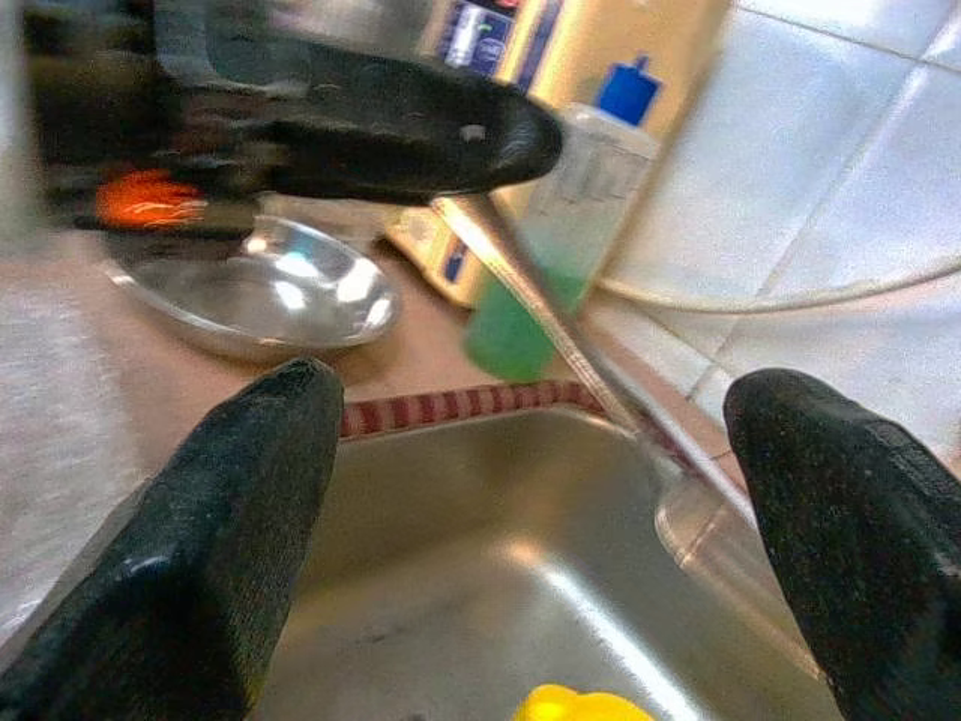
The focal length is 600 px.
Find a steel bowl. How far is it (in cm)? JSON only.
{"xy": [289, 293], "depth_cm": 37.6}
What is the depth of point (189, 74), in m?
0.093
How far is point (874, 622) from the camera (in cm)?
6.5
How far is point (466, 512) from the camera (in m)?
0.412
